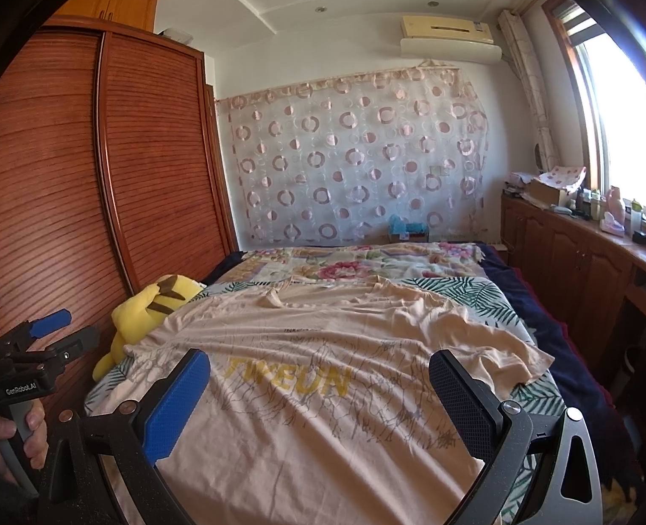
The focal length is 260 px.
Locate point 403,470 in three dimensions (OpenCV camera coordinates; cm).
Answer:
(7.0, 17.5, 16.9)

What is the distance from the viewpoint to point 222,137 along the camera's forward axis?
2189 mm

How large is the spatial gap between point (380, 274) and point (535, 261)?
1.19 metres

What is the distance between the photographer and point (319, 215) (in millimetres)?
2279

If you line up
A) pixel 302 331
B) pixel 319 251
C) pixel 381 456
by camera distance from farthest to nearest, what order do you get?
pixel 319 251, pixel 302 331, pixel 381 456

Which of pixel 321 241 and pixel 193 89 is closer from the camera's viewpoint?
pixel 193 89

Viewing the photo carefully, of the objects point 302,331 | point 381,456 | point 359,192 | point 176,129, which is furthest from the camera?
point 359,192

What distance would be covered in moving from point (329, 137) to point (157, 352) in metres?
2.05

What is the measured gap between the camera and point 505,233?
1.85 m

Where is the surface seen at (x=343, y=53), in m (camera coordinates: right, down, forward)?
(0.182, -1.769, 1.742)

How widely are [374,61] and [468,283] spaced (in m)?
2.10

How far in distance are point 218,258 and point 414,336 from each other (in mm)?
1264

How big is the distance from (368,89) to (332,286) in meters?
1.96

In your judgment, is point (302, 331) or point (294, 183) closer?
point (302, 331)

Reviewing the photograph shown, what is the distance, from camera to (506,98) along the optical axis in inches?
60.84

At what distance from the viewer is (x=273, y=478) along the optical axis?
172 mm

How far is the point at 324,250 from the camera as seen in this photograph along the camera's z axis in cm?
158.7

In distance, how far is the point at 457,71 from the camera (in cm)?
157.5

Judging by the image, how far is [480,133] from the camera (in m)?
1.73

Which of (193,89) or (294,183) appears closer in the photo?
(193,89)

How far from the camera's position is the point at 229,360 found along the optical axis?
364mm

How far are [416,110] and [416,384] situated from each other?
214.5cm

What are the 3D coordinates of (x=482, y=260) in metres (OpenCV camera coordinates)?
(0.835, -0.022, 1.232)
